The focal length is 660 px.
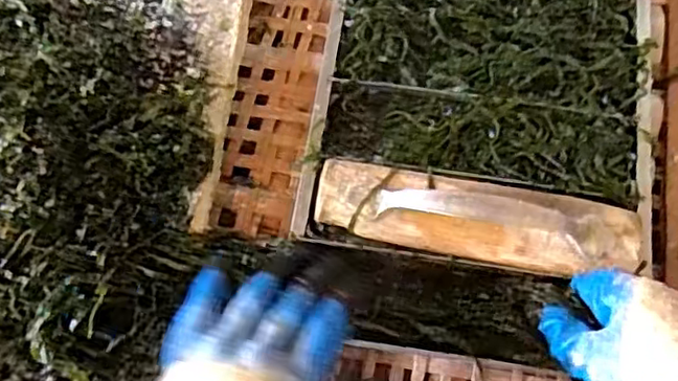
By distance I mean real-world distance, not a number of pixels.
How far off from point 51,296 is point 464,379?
0.273m

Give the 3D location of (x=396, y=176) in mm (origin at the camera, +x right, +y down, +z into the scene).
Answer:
(39, -10, 456)

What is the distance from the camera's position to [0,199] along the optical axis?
0.418 meters

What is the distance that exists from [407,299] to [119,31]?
299 millimetres

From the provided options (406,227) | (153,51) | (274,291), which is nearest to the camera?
(274,291)

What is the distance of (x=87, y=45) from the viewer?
487 mm

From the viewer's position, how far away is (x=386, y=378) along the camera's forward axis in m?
0.443

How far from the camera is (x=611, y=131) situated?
1.572ft

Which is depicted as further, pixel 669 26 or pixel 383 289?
pixel 669 26

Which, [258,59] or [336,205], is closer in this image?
[336,205]

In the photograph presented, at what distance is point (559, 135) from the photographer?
1.563 ft

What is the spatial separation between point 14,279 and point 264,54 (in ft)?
0.814

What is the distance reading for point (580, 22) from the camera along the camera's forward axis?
52.8 centimetres

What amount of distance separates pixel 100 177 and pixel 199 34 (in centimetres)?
14.3

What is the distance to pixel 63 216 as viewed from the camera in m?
0.431

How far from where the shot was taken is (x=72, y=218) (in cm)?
43.3

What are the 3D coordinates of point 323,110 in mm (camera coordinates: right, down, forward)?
(-11, -59, 485)

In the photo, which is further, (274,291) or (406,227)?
(406,227)

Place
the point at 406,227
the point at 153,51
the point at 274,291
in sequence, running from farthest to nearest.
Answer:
the point at 153,51
the point at 406,227
the point at 274,291

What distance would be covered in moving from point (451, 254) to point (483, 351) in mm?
68

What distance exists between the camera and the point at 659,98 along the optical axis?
20.59 inches

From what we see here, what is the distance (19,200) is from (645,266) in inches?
16.14

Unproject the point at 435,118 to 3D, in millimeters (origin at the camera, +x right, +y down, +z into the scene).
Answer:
(72, -53, 491)
